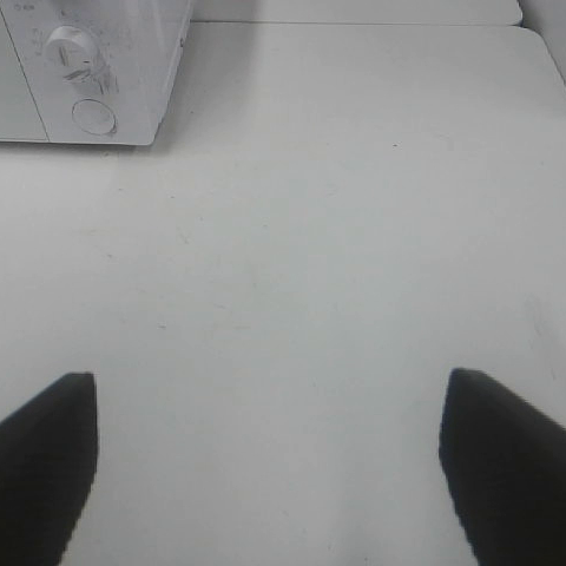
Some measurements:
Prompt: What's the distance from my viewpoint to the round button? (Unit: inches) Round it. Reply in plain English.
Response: Looks like 20 in.

